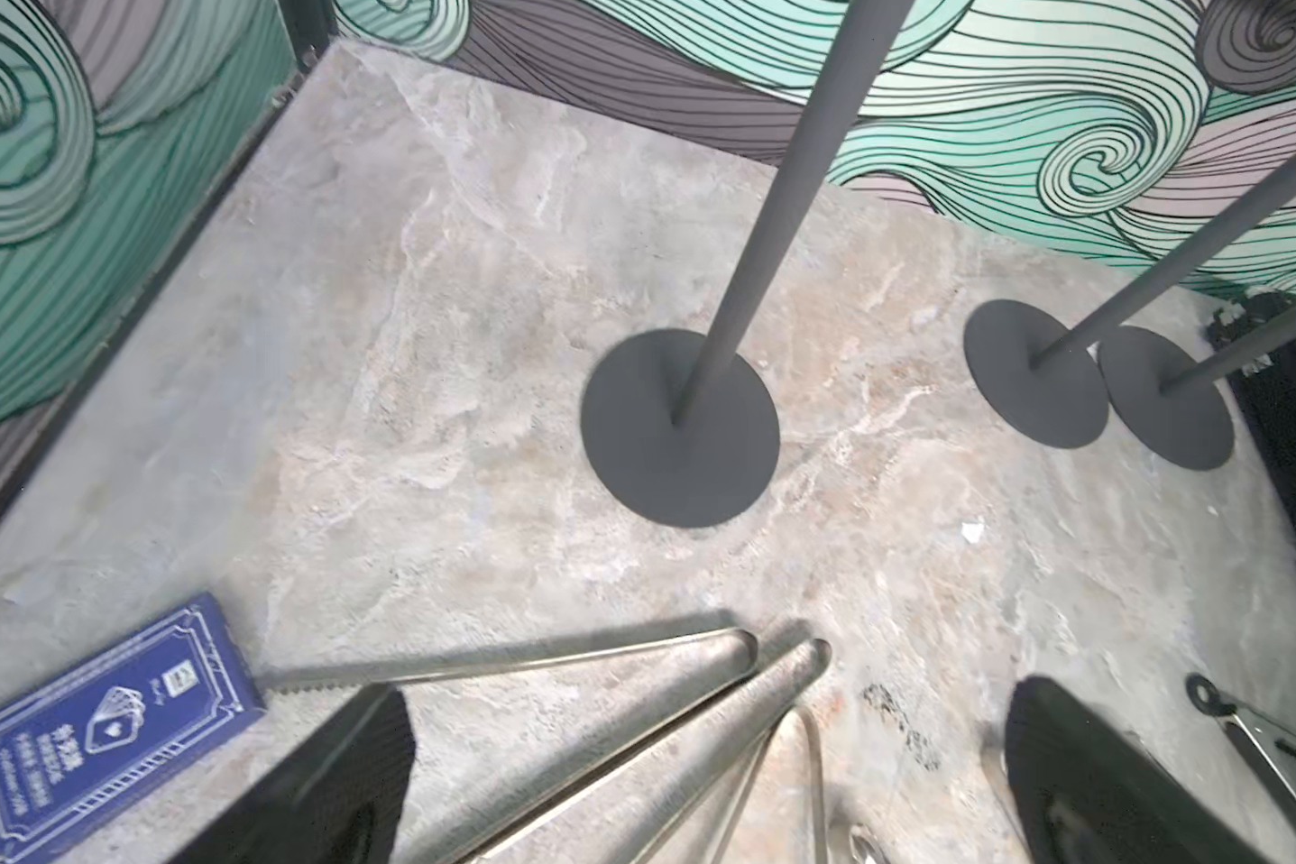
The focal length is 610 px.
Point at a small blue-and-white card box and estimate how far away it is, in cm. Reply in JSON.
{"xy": [89, 740], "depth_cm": 26.4}
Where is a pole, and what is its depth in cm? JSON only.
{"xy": [877, 19], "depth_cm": 19.8}
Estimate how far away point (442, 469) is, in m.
0.368
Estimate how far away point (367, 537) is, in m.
0.339
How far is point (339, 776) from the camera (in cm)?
7.5
